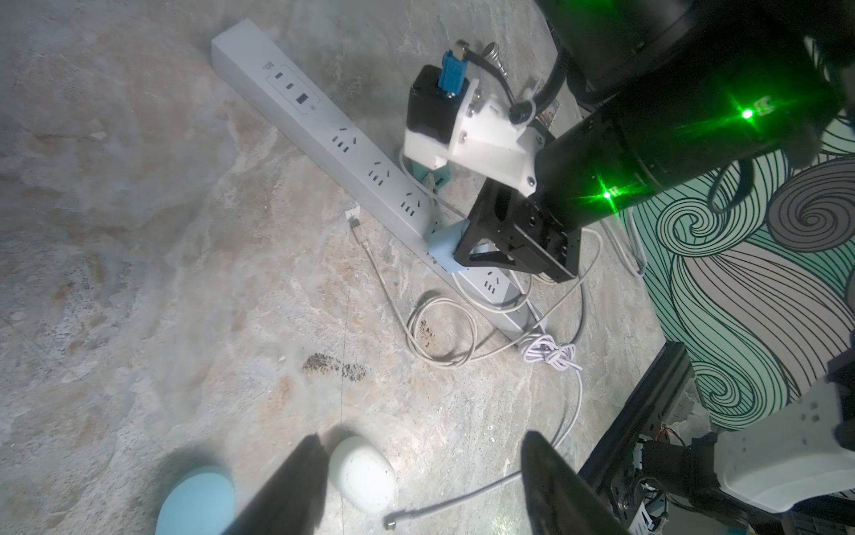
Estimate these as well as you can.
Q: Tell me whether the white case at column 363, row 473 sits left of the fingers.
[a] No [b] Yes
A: b
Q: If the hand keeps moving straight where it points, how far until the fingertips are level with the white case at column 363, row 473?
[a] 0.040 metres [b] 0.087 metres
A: b
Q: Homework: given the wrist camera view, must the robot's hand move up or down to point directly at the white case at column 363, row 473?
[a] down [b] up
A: a
